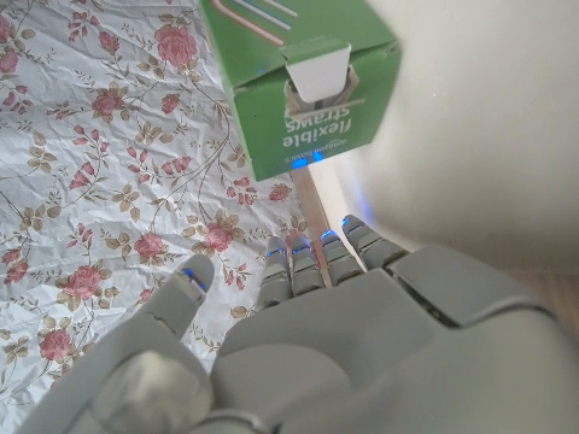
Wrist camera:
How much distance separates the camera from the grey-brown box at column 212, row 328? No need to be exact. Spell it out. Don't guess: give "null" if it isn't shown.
null

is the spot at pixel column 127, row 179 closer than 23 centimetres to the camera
No

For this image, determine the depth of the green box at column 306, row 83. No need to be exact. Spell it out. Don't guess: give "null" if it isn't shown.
Nine centimetres

